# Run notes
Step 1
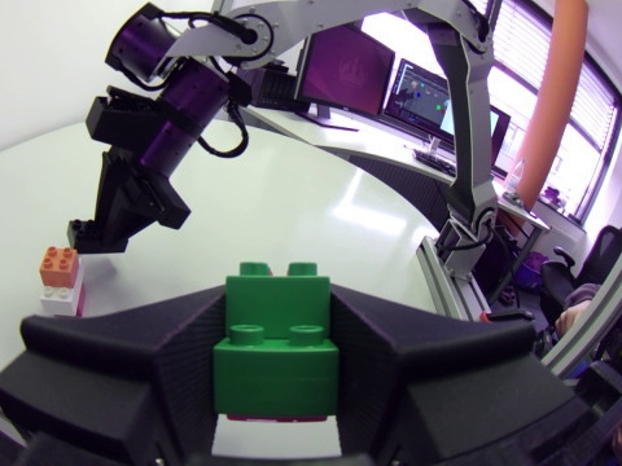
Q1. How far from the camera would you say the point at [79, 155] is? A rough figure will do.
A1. Depth: 43 cm.

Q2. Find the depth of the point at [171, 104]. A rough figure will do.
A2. Its depth is about 21 cm.

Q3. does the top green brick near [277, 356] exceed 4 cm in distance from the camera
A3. yes

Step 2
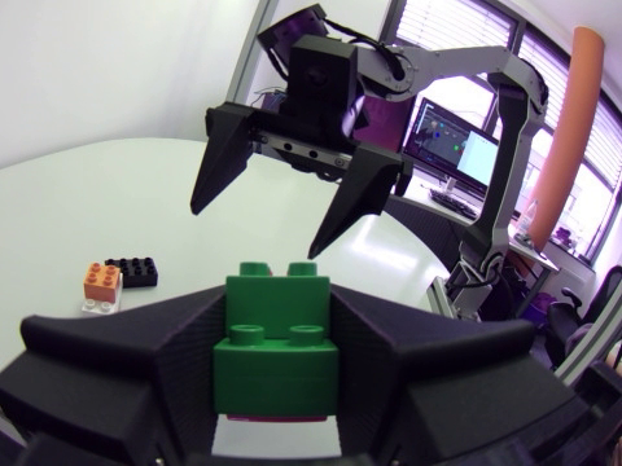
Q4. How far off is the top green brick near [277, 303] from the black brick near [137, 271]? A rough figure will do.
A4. Best guess: 28 cm.

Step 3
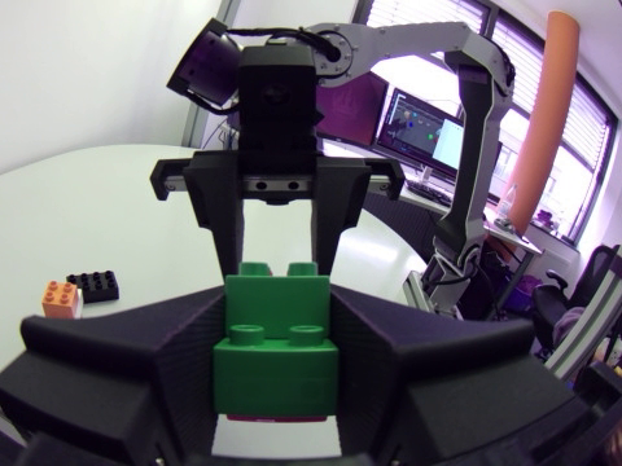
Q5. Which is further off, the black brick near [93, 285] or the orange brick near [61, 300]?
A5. The black brick is more distant.

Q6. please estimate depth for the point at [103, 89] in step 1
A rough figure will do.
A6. I'd estimate 62 cm.

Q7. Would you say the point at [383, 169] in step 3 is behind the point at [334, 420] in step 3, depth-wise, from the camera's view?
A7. no

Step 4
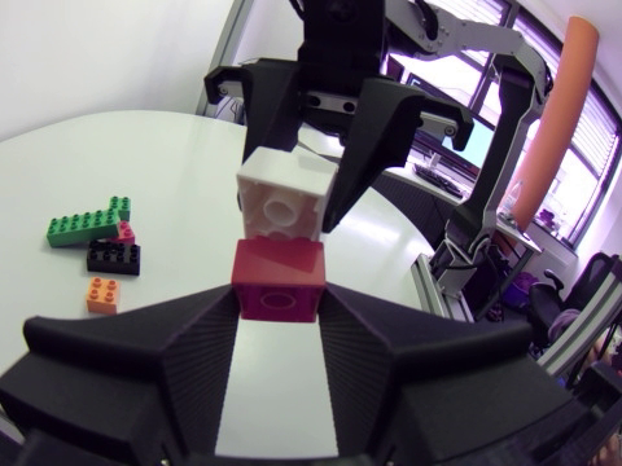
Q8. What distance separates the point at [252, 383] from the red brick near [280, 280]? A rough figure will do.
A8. Around 20 cm.

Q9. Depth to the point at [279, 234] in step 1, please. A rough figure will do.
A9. Close to 44 cm.

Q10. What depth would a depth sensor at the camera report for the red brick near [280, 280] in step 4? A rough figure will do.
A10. Roughly 10 cm.

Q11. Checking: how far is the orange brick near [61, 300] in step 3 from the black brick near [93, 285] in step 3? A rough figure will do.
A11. 9 cm or so.

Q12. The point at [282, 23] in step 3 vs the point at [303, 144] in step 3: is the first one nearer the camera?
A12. no

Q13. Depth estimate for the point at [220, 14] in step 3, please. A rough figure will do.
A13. About 73 cm from the camera.

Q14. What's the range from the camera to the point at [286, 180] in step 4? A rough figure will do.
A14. It's 9 cm away.

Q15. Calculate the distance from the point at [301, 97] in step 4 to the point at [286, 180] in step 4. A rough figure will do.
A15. 9 cm or so.

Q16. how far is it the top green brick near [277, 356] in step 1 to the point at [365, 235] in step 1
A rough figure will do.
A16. roughly 48 cm

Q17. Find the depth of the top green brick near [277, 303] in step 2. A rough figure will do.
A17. Depth: 8 cm.

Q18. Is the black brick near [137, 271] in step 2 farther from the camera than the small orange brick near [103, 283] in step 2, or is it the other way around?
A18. Looks like the black brick.

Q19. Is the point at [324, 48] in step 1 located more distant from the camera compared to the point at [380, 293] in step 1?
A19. yes

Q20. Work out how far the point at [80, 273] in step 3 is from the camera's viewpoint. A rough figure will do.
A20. Roughly 29 cm from the viewpoint.

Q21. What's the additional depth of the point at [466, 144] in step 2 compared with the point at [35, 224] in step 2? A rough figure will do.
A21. Depth difference is 134 cm.

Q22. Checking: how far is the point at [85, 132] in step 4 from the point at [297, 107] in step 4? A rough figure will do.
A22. approx 61 cm

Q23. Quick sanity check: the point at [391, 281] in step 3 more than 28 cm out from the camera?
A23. yes

